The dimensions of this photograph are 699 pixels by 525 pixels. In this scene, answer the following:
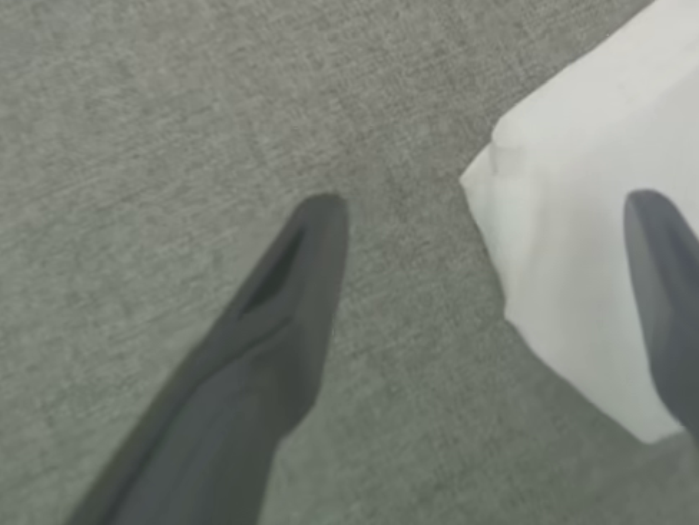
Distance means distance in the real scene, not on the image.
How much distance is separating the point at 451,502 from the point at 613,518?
30 millimetres

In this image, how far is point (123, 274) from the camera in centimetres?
14.2

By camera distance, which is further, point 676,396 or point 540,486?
point 540,486

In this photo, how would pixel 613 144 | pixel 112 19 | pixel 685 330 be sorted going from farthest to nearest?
1. pixel 112 19
2. pixel 613 144
3. pixel 685 330

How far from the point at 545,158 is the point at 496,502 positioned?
2.50 inches

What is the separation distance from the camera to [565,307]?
5.03 inches

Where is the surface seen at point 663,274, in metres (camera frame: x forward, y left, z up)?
(0.081, -0.038, -0.002)

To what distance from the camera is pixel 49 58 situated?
0.491 ft

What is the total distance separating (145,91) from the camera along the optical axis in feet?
0.479

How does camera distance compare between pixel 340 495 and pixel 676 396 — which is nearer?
pixel 676 396

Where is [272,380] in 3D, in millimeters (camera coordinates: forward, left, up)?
(80, 8, -12)

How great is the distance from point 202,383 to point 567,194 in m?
0.079

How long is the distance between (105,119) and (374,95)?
0.169 feet

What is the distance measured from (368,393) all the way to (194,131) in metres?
0.060

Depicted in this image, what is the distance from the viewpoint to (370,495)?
133 millimetres

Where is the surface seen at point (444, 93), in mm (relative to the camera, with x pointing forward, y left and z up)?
(138, -18, 33)

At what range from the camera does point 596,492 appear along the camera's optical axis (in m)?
0.128

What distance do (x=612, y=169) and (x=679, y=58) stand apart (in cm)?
2.8

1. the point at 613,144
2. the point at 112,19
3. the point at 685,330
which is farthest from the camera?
the point at 112,19

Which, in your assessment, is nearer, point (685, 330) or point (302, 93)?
point (685, 330)

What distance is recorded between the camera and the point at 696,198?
0.123 metres

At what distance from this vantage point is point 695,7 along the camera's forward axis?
128mm

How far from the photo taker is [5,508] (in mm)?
141
